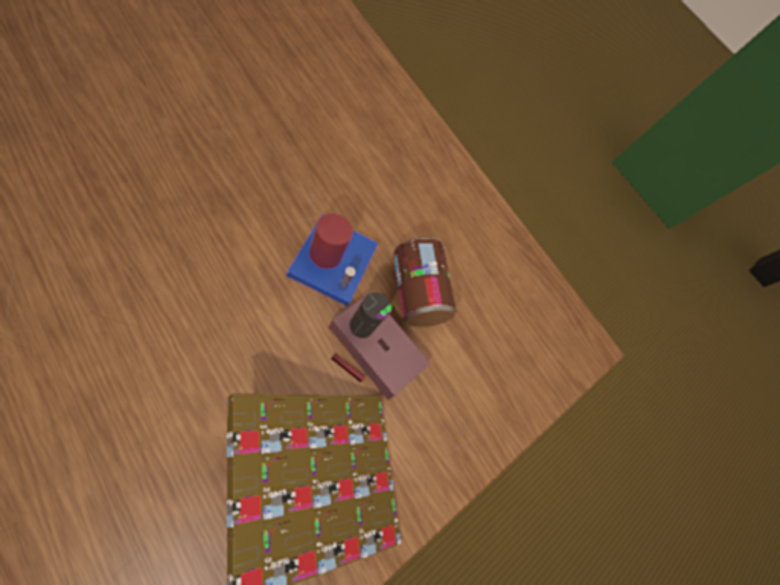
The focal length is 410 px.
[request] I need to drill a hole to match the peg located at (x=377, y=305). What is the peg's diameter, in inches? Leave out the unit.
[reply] 1.3
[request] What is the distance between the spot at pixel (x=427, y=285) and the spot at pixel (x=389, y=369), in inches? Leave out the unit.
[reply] 4.7
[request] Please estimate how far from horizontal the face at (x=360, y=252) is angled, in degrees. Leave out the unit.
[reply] 0
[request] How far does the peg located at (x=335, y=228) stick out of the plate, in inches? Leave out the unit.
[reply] 2.6
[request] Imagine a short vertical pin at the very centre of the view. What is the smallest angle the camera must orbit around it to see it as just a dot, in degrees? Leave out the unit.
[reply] 31
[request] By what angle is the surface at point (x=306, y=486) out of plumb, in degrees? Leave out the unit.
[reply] 61
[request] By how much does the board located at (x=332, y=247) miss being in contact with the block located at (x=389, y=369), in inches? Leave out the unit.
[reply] 0.3
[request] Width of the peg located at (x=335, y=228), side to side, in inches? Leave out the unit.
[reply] 1.8
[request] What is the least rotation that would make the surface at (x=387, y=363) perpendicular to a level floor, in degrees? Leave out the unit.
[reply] 90
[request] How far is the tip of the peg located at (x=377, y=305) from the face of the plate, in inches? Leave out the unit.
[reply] 2.7
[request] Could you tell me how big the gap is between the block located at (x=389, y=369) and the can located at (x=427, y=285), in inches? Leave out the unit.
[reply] 0.5
